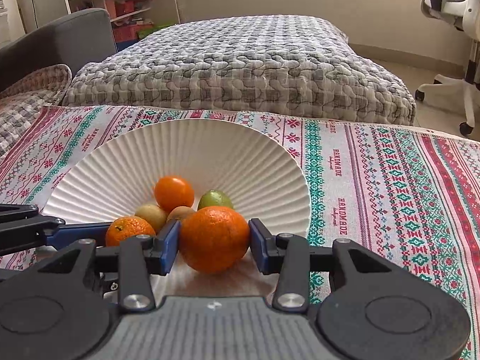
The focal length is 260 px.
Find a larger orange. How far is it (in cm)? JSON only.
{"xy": [214, 236], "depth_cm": 12.3}
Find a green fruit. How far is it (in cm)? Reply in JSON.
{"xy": [214, 197], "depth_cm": 18.6}
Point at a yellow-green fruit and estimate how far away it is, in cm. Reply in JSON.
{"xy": [149, 213], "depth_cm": 18.8}
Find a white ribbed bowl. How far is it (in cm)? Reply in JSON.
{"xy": [233, 158], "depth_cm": 23.0}
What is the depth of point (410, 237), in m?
0.162
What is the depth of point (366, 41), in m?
1.409
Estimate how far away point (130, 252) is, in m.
0.084
